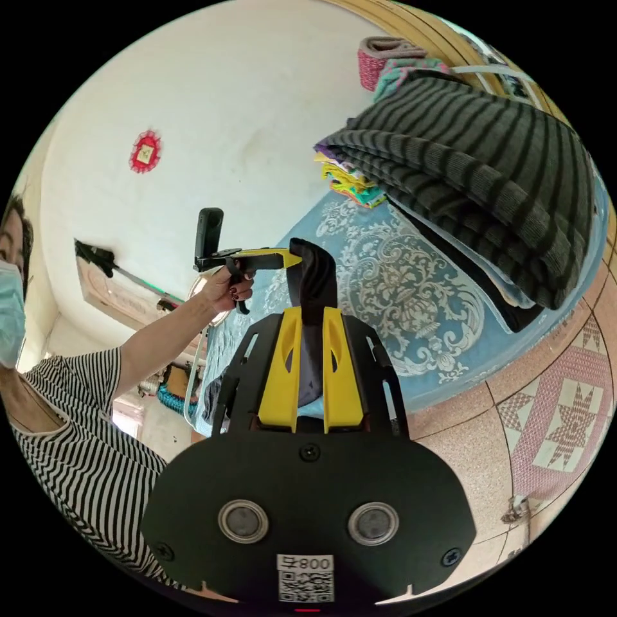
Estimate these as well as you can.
**Question:** How far away does the point at [248, 221] sit from the point where this was shot?
[A] 0.909 m
[B] 1.353 m
[C] 2.997 m
[D] 2.014 m
**Answer:** A

**Question:** Tell me the distance from the camera to the point at [172, 427].
[A] 1.017 m
[B] 1.876 m
**Answer:** B

**Question:** Which has more distance from the camera: the point at [172, 371] or the point at [394, 352]?
[A] the point at [394, 352]
[B] the point at [172, 371]
**Answer:** B

**Question:** How far away does the point at [359, 339] sit from the point where this was shot?
[A] 0.026 m
[B] 0.049 m
[C] 0.091 m
[D] 0.014 m
**Answer:** C

**Question:** Give the depth of the point at [409, 333] relative to the camera.
[A] 0.591 m
[B] 0.307 m
**Answer:** B

**Question:** Give me the range from the camera to the point at [459, 298].
[A] 0.127 m
[B] 0.062 m
[C] 0.258 m
[D] 0.524 m
**Answer:** C

